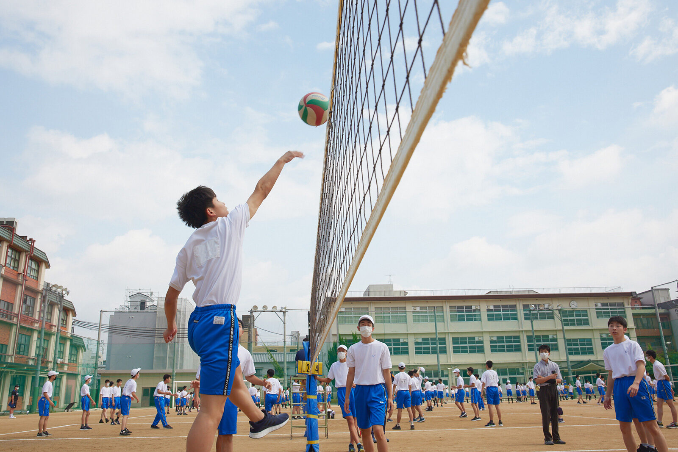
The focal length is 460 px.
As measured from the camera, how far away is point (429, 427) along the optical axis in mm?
11742

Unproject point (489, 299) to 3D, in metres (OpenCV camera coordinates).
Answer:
(14.74, 7.19, 45.59)

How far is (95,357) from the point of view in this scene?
119ft

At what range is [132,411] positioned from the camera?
107ft

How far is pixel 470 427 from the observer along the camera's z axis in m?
11.3

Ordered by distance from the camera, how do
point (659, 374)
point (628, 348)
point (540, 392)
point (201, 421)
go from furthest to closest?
point (659, 374) > point (540, 392) > point (628, 348) > point (201, 421)

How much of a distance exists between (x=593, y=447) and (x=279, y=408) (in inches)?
564

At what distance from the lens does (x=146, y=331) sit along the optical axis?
4784 cm

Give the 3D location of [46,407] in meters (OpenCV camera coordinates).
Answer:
(-7.40, 4.59, 11.75)

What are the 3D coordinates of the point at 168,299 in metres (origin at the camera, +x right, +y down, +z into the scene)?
(-1.09, 0.47, 2.97)

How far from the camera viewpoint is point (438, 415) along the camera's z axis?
58.4ft

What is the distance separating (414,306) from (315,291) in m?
37.6

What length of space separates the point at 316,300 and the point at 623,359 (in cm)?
523

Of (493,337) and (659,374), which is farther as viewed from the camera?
(493,337)

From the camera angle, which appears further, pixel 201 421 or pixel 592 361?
pixel 592 361

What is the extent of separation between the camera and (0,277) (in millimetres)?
30062

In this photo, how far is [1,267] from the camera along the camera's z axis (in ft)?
99.2

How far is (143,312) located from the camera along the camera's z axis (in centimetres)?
4844

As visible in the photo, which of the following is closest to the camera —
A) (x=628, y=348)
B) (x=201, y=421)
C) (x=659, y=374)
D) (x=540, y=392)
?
(x=201, y=421)

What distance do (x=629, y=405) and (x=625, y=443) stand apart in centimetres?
40

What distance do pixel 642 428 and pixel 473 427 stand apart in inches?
253

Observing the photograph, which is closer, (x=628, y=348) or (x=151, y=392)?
(x=628, y=348)

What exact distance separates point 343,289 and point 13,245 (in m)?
34.9
